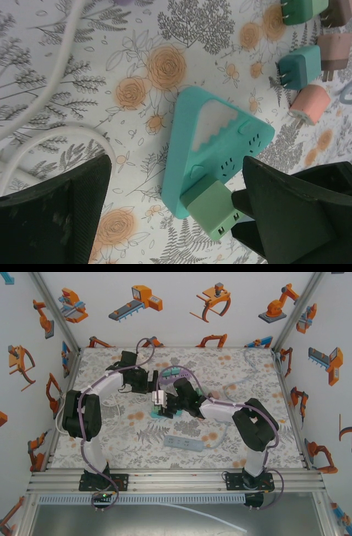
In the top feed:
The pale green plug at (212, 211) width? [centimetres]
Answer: About 4.9 cm.
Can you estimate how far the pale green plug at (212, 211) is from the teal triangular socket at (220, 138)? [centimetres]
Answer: It comes to 6.6 cm.
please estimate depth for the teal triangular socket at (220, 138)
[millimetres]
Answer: Looks like 202 mm.
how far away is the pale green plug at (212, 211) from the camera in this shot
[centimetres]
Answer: Looks like 18.6 cm.
